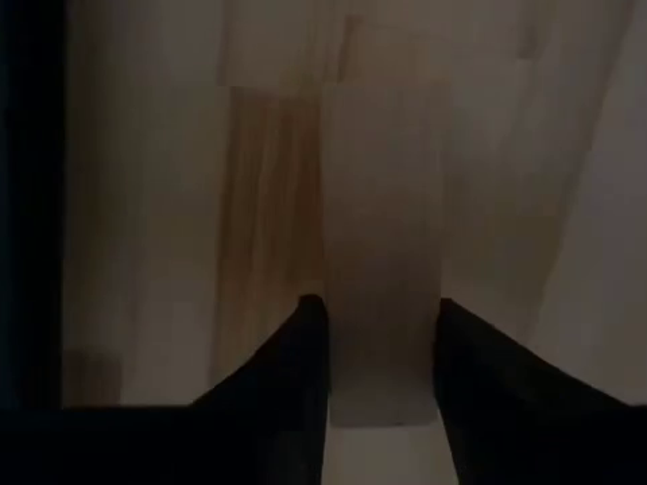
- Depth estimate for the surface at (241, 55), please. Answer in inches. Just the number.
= 4.1
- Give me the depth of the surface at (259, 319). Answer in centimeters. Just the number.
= 12.4
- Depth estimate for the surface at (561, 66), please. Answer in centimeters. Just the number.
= 10.5
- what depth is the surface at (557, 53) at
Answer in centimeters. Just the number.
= 10.4
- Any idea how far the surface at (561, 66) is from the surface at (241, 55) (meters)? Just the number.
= 0.078
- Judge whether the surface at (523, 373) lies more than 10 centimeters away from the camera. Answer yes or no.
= No.
